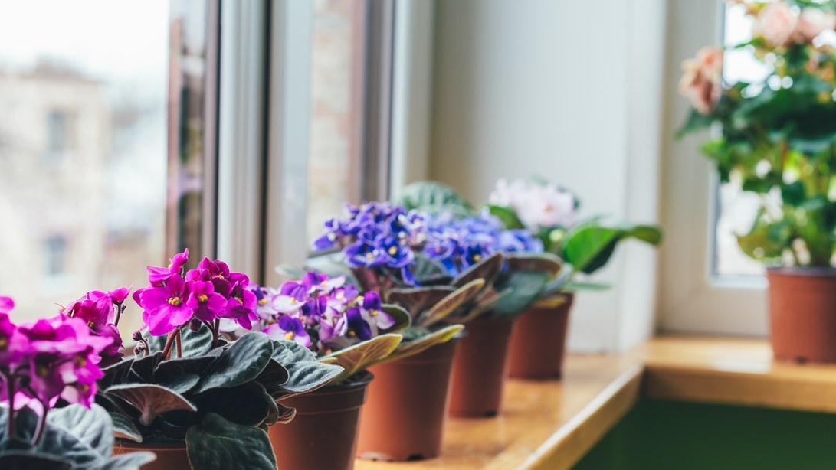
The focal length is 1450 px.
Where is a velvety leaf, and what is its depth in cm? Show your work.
Position in the image: (603, 244)
Endpoints: (563, 255), (657, 228)
Size in pixels = √((657 − 563)² + (255 − 228)²) = 98 px
Physical size ≈ 11.9 cm
Distance = focal length × physical size ÷ size in pixels = 1450 × 11.9 ÷ 98 = 176.1 cm
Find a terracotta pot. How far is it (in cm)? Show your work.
Position in the image: (408, 406)
Endpoints: (380, 459), (454, 339)
Size in pixels = √((454 − 380)² + (459 − 339)²) = 141 px
Physical size ≈ 13.0 cm
Distance = focal length × physical size ÷ size in pixels = 1450 × 13.0 ÷ 141 = 133.7 cm
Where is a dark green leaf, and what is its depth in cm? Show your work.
Position in the image: (150, 399)
Endpoints: (106, 392), (195, 409)
Size in pixels = √((195 − 106)² + (409 − 392)²) = 91 px
Physical size ≈ 6.0 cm
Distance = focal length × physical size ÷ size in pixels = 1450 × 6.0 ÷ 91 = 95.6 cm
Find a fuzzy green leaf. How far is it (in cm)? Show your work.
Position in the image: (362, 354)
Endpoints: (320, 361), (402, 337)
Size in pixels = √((402 − 320)² + (361 − 337)²) = 85 px
Physical size ≈ 6.7 cm
Distance = focal length × physical size ÷ size in pixels = 1450 × 6.7 ÷ 85 = 114.3 cm
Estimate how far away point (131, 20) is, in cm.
135.1
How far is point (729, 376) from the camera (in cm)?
196.1
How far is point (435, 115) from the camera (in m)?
2.145
